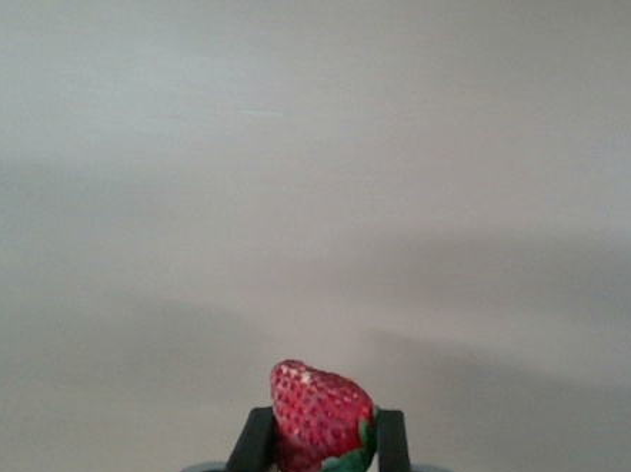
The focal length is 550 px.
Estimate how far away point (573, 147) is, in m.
0.237
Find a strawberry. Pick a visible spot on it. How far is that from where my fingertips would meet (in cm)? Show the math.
Where the fingertips would meet: at (329, 442), depth ≈ 16.4 cm
Strawberry: at (323, 411), depth ≈ 14.7 cm
Ahead = object depth − fingertip depth = 14.7 − 16.4 = -1.7 cm
Right of the fingertips ≈ -0.1 cm
Down from the fingertips ≈ -1.4 cm
Total distance = √(ahead² + right² + down²) = √((-1.7)² + (-0.1)² + (-1.4)²) = 2.2 cm
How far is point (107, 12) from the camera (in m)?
0.239
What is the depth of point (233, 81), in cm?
24.0
